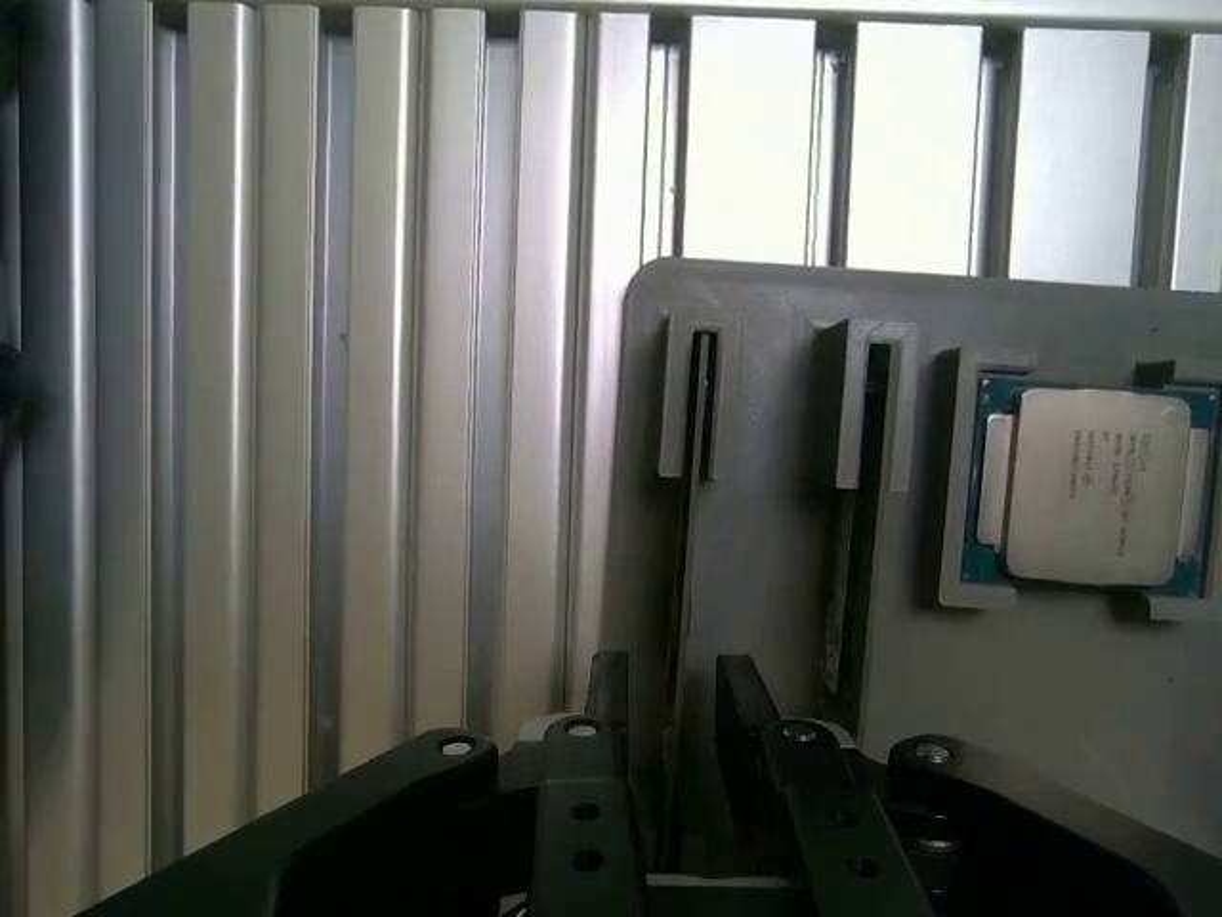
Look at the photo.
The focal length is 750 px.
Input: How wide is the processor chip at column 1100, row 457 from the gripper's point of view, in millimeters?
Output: About 37 millimeters.
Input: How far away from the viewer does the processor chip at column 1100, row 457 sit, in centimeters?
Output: About 16.1 centimeters.
